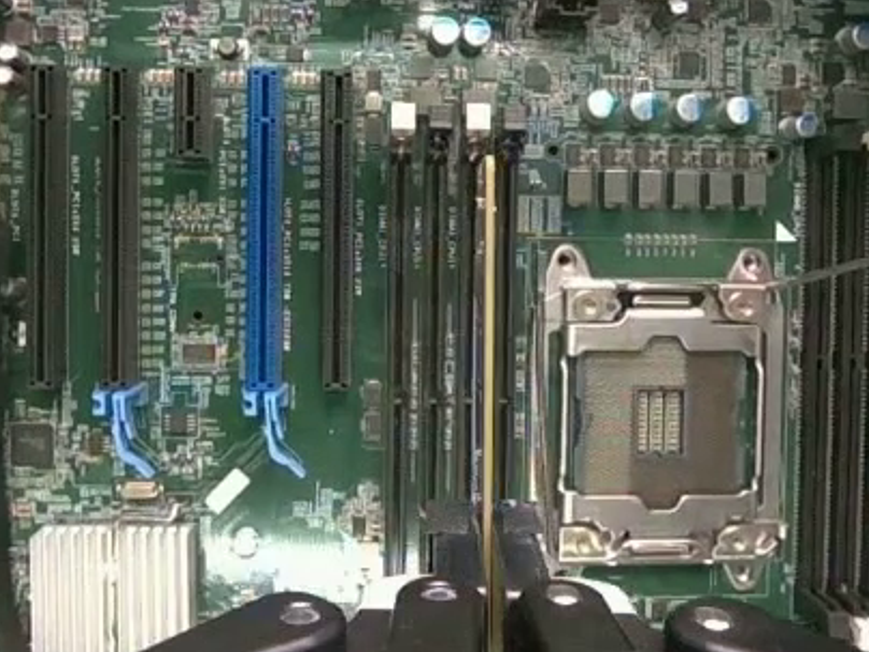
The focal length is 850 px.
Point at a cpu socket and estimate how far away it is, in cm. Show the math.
Position in the image: (659, 371)
Edge pixels: (659, 282), (659, 562)
Size in the image = 562 - 282 = 280 px
Real size ~ 8.3 cm
Depth = focal length * real size / size in the image = 850 * 8.3 / 280 = 25.2 cm
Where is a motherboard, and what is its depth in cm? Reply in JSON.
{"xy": [401, 220], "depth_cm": 24.4}
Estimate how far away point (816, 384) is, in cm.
25.1
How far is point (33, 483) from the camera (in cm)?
24.4
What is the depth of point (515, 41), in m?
0.249
